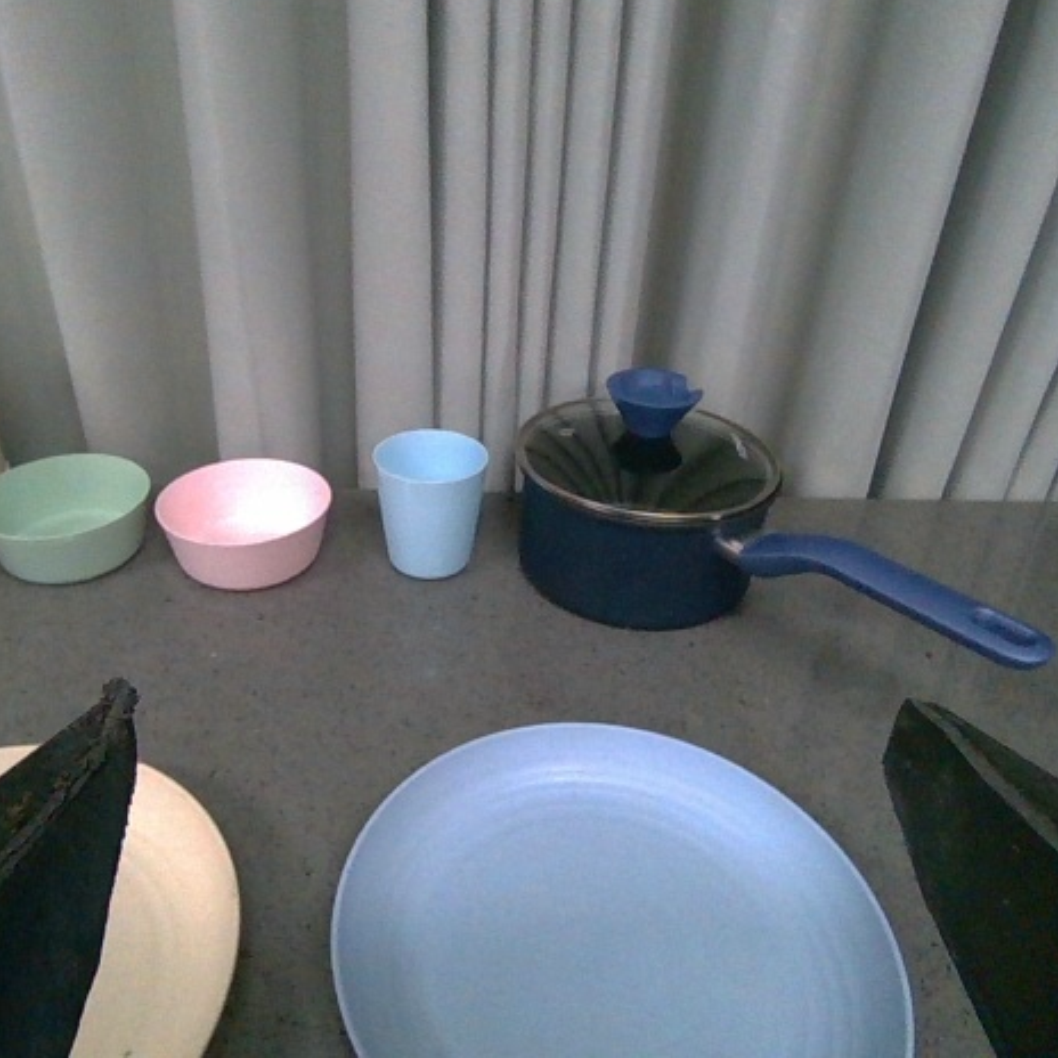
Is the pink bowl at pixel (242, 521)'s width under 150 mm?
Yes

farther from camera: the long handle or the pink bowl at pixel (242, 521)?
pink bowl

